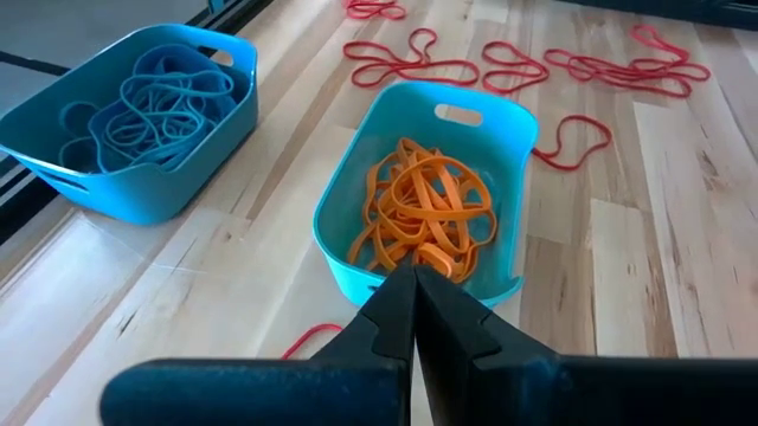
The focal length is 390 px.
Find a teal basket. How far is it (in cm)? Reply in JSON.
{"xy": [140, 194], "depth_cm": 21.9}
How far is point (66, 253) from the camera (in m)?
0.236
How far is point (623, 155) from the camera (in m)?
0.312
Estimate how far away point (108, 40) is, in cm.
196.6
